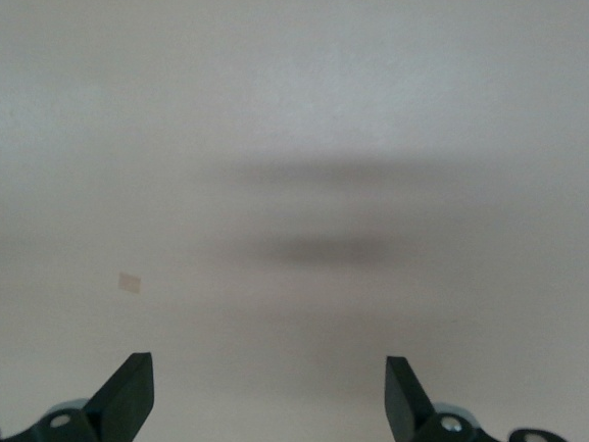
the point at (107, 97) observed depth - 47.6 cm
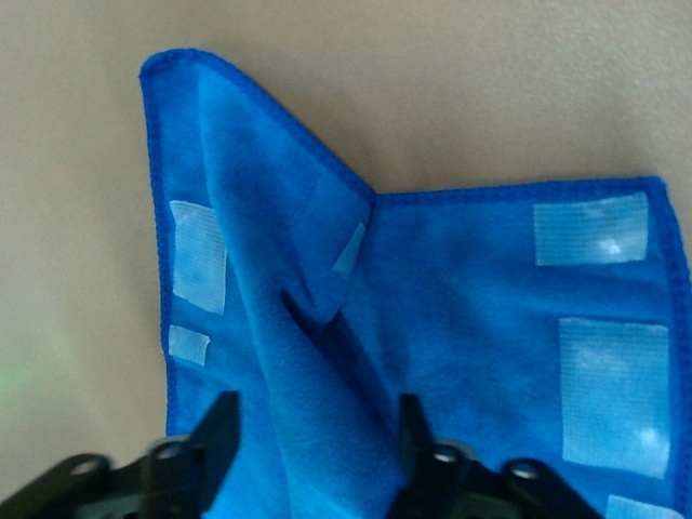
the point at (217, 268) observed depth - 18.4 cm
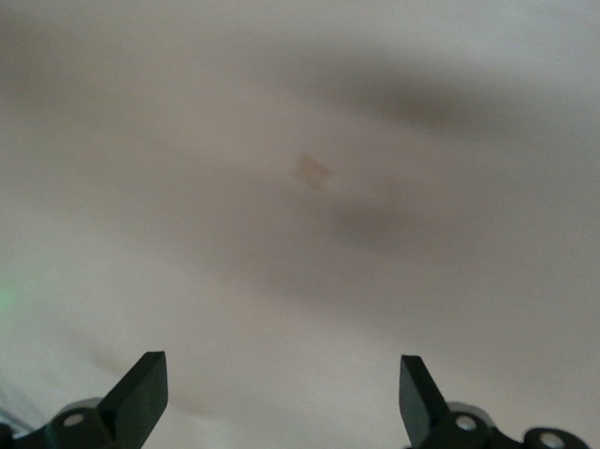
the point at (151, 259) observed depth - 45.8 cm
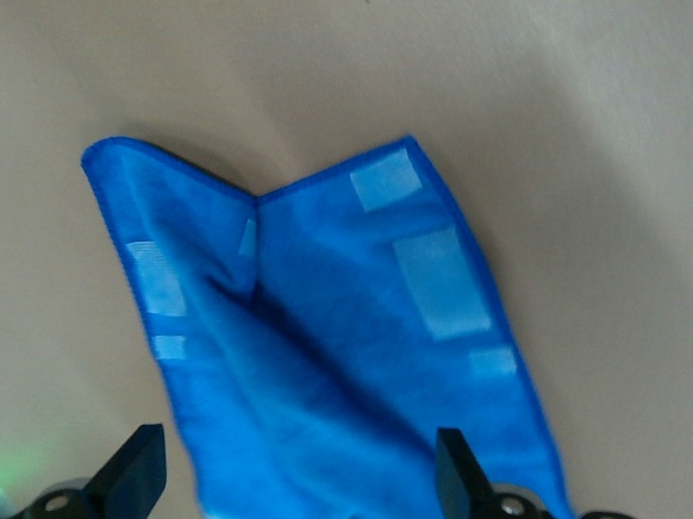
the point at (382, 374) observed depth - 25.2 cm
